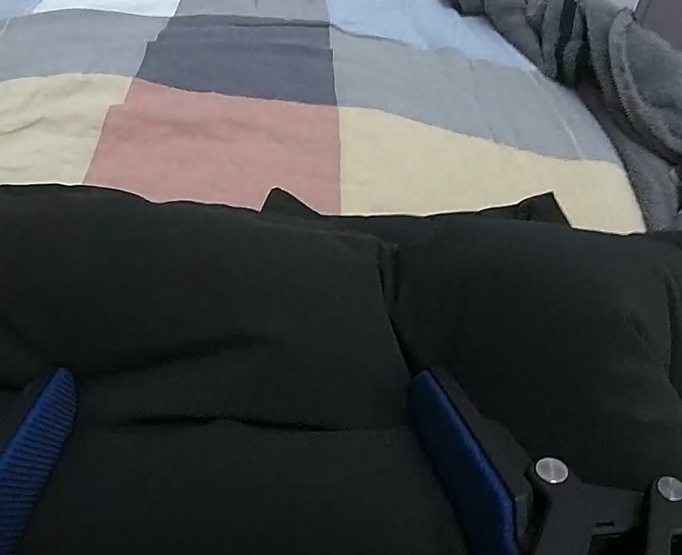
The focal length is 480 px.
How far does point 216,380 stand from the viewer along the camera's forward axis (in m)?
0.106

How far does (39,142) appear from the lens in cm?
29.1

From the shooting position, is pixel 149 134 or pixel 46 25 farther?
pixel 46 25

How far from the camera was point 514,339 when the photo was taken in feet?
0.399

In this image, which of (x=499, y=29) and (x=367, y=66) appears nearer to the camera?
(x=367, y=66)

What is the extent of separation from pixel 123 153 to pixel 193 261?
9.59 inches

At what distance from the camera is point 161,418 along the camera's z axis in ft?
0.332

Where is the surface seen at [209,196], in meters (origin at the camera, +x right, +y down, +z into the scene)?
(-0.087, -0.054, 0.303)

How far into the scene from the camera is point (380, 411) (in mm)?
112

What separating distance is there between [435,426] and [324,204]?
240mm

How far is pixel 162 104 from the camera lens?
1.131ft

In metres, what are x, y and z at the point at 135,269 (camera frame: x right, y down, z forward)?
(-0.049, -0.002, 0.107)

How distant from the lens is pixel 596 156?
0.434m

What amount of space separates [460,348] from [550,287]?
3.1cm

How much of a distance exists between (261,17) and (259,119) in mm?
193

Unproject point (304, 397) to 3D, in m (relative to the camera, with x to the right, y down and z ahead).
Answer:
(-0.008, 0.028, 0.108)

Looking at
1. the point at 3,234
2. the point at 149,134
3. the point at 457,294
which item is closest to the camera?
the point at 3,234

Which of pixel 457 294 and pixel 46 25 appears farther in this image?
pixel 46 25

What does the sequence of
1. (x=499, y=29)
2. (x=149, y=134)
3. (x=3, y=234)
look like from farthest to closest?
1. (x=499, y=29)
2. (x=149, y=134)
3. (x=3, y=234)

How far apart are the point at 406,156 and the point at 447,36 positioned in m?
0.264

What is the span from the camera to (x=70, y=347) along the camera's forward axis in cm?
10.1

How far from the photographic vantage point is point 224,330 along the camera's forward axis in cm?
10.9

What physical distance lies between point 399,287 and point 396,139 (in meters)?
0.276
